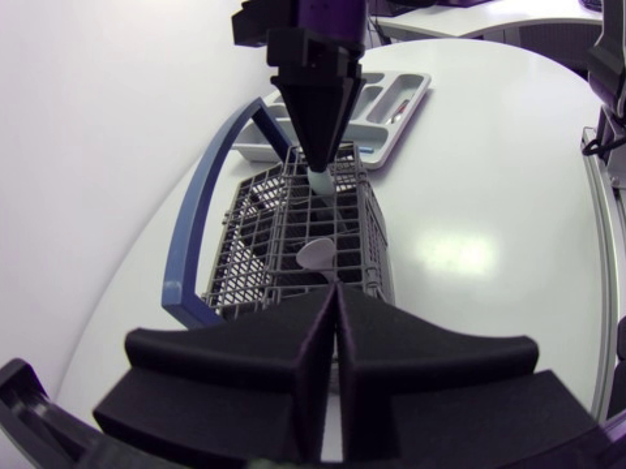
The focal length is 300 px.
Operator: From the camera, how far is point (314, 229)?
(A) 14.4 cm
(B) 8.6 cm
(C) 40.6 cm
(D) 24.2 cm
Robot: (D)
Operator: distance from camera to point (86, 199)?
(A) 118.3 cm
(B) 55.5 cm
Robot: (B)
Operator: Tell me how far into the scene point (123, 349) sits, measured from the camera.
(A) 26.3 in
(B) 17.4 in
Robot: (B)
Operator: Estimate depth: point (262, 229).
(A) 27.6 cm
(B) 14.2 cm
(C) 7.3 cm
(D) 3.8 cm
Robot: (A)
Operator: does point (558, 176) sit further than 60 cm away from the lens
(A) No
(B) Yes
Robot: (A)
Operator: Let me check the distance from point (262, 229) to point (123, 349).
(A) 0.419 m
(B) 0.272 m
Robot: (A)
